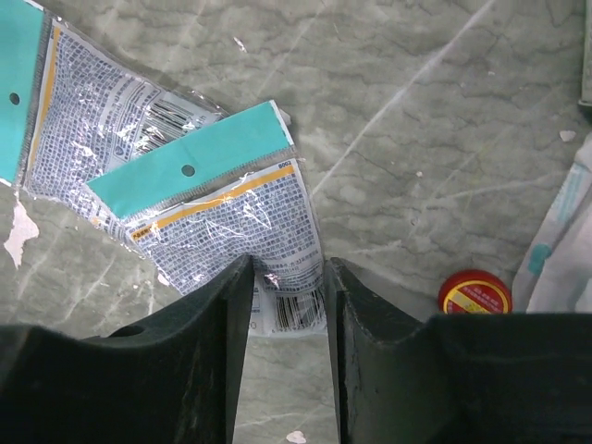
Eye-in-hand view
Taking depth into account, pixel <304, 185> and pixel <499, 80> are 7.6 centimetres apart.
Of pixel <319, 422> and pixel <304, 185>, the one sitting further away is pixel <319, 422>.
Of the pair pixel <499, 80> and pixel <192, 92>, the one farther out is pixel <192, 92>.
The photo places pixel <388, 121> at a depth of 12.9 centimetres.
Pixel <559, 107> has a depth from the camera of 11.7 centimetres.
